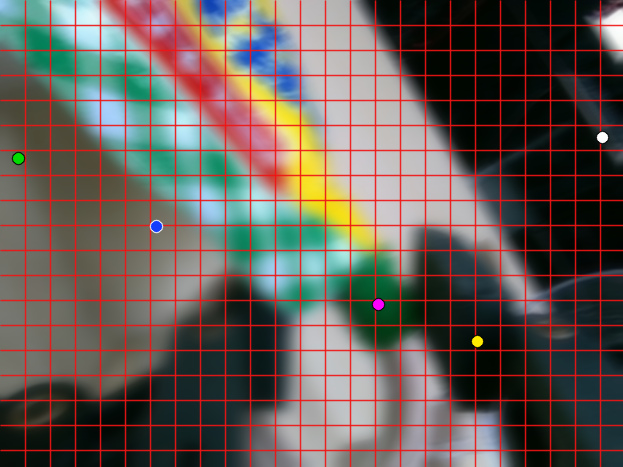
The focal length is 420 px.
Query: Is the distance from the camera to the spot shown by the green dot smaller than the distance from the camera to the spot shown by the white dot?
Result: Yep
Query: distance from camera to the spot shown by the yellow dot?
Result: 77 mm
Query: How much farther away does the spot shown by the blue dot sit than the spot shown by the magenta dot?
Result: 115 mm
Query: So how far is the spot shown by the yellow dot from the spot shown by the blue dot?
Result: 172 mm
